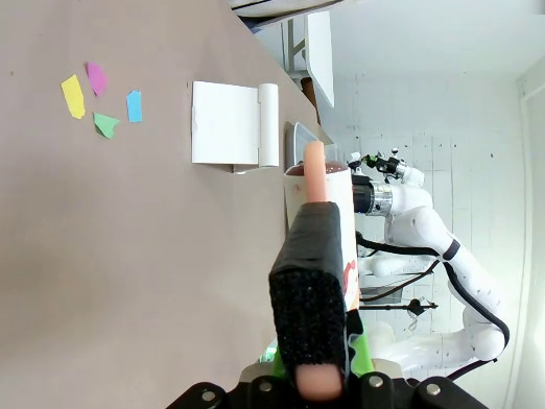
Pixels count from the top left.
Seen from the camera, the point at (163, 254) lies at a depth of 0.389 m.
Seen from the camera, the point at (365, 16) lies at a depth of 3.081 m.
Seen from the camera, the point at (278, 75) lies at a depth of 0.833 m.
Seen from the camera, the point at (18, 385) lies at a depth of 0.194 m.
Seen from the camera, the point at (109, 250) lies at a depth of 0.306 m.
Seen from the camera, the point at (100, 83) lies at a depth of 0.292 m.
